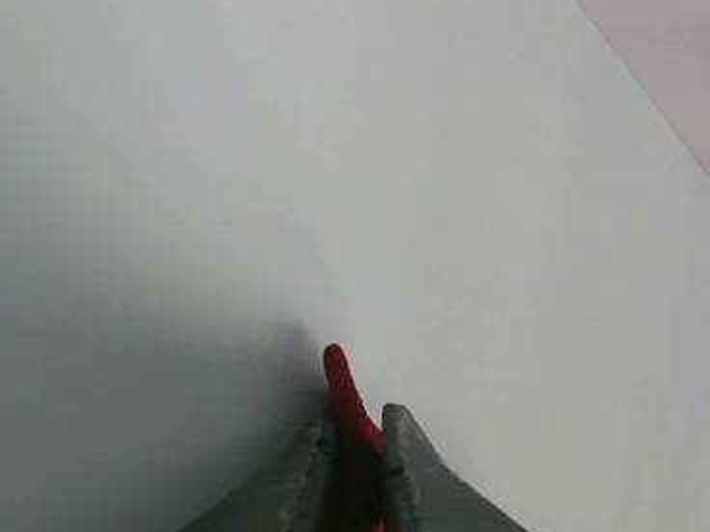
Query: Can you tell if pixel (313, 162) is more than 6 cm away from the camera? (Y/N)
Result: Y
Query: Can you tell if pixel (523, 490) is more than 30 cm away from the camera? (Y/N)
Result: N
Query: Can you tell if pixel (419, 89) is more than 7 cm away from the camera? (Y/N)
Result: Y
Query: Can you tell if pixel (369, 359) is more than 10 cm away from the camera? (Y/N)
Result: Y
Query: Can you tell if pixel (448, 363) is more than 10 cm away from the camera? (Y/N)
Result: Y
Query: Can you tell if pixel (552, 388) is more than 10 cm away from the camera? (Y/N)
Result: Y
